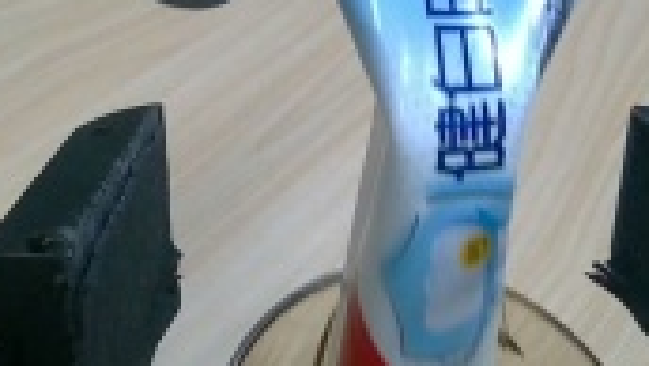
### what's the real distance the tube located at <458, 111> to point <160, 92>
In mm, please.
239 millimetres

### Distance between point <183, 175> and point <435, 13> please
In mm, please.
209 millimetres

### Does the camera see point <160, 92> at a greater distance than the tube located at <458, 111>? Write 1 for yes and 0 for no.
1

### Identify whichever of point <488, 235> and point <254, 303> lies farther from the camera.
point <254, 303>

### Between point <435, 13> and point <330, 247>, which is nearer the lens?
point <435, 13>

